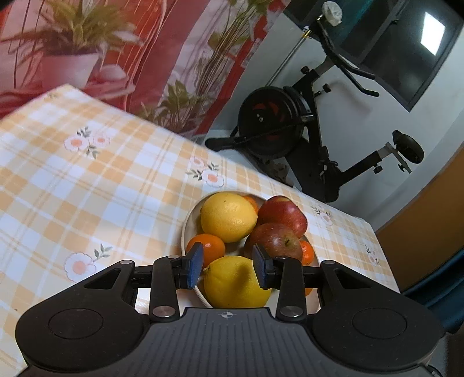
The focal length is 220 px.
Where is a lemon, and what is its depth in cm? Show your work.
Location: (228, 216)
Endpoints: (203, 204), (252, 228)
Span in the image = √((252 − 203)² + (228 − 204)²) = 55 px
Real span ≈ 5.8 cm
Distance = focal length × real span / span in the image = 220 × 5.8 / 55 = 23.2 cm
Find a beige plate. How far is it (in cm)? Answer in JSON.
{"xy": [192, 224], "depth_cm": 23.3}
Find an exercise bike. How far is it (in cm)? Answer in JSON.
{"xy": [274, 115], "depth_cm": 122.9}
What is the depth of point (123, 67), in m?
0.429
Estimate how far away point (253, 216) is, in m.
0.236
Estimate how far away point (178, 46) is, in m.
0.499
